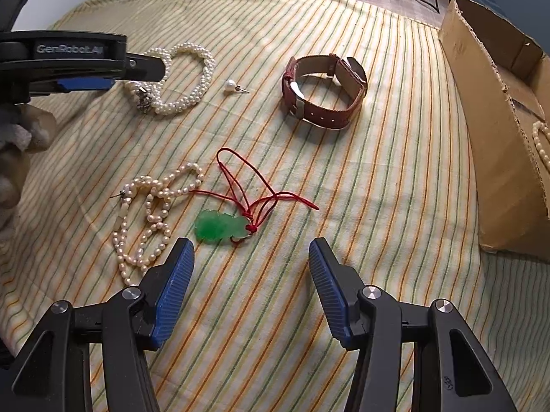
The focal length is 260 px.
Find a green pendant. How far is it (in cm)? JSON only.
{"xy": [213, 226], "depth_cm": 13.7}
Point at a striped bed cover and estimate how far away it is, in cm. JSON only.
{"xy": [251, 363], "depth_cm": 10.3}
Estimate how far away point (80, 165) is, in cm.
17.0
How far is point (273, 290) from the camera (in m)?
0.12
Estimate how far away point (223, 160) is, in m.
0.16
